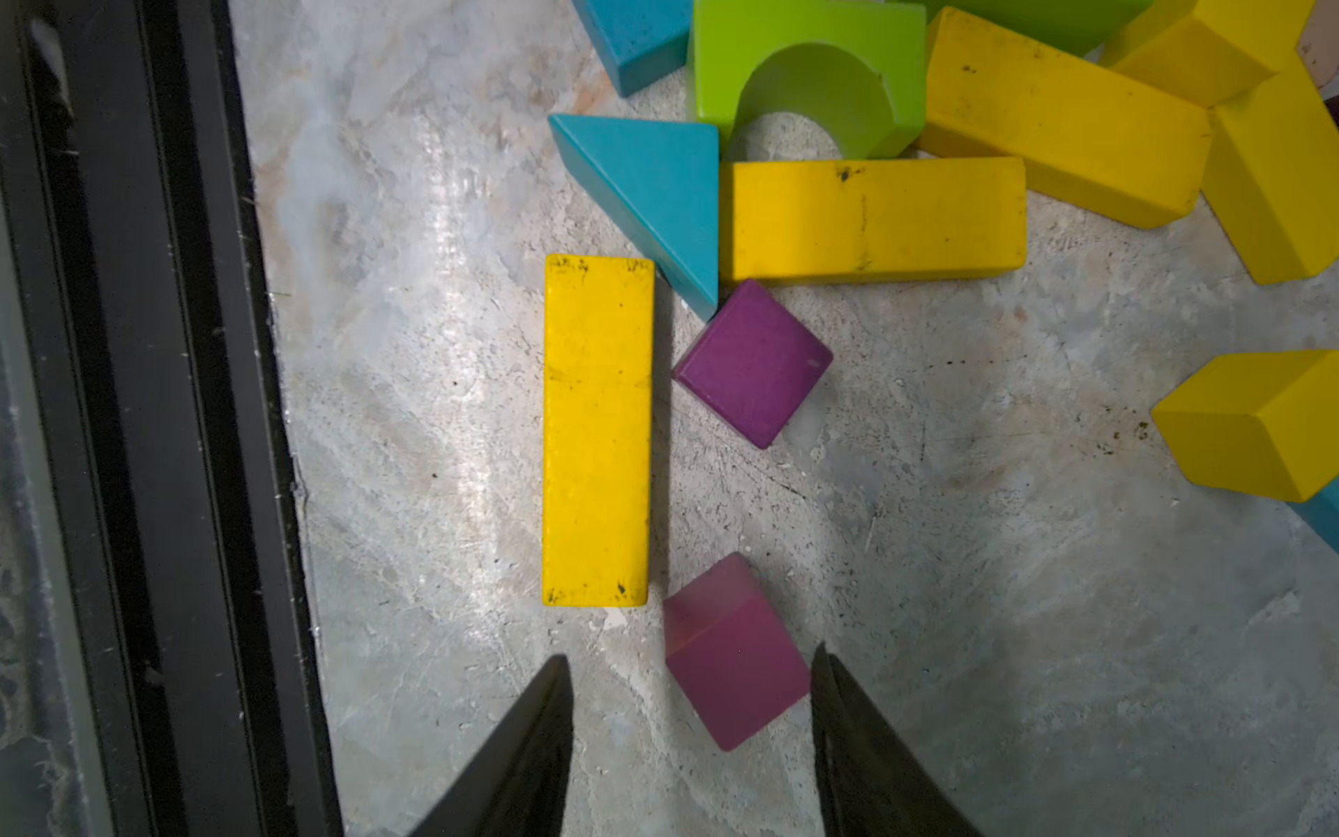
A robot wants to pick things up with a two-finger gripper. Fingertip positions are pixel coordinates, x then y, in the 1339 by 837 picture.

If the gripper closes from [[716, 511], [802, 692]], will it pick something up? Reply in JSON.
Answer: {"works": true}

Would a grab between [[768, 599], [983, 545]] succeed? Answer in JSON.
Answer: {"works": false, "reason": "finger_hits_object"}

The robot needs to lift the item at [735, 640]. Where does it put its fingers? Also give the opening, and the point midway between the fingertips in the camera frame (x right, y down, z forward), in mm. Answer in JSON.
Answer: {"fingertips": [[654, 680], [796, 574]], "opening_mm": 54, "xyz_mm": [14, 62, 147]}

